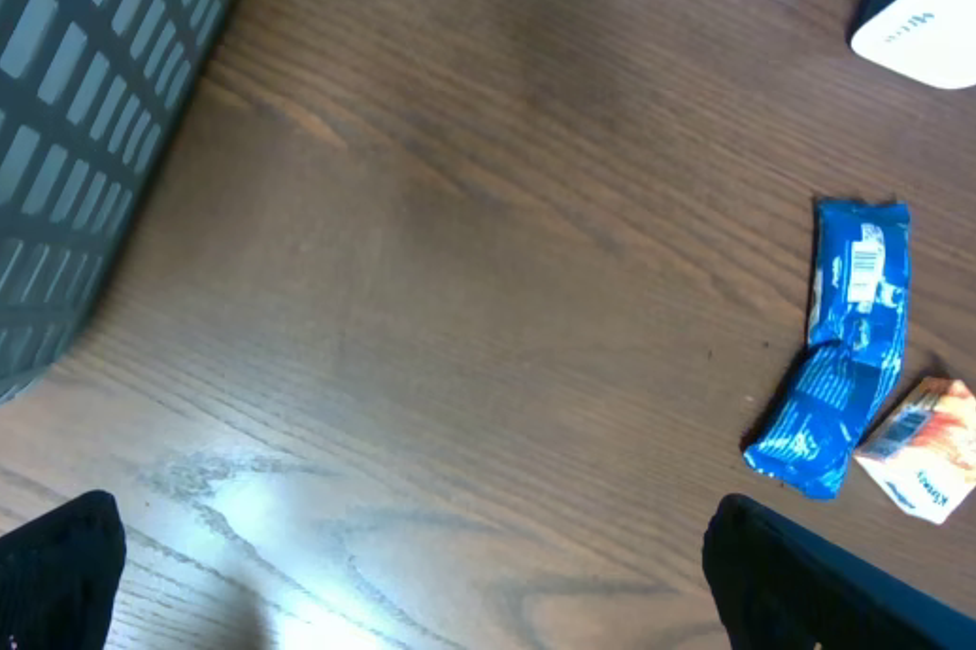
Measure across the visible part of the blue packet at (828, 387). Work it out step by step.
Physical size ≈ 18.8 cm
Edges: (799, 488), (883, 206)
Size in the image = √((883 − 799)² + (488 − 206)²) = 294 px
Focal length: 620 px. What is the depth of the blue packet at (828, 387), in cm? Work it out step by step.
Distance = focal length × physical size ÷ size in the image = 620 × 18.8 ÷ 294 = 39.6 cm
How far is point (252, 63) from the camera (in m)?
0.361
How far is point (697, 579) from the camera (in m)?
0.382
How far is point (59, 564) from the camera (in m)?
0.084
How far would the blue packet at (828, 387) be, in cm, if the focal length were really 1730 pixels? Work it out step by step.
Distance = focal length × physical size ÷ size in the image = 1730 × 18.8 ÷ 294 = 110.6 cm
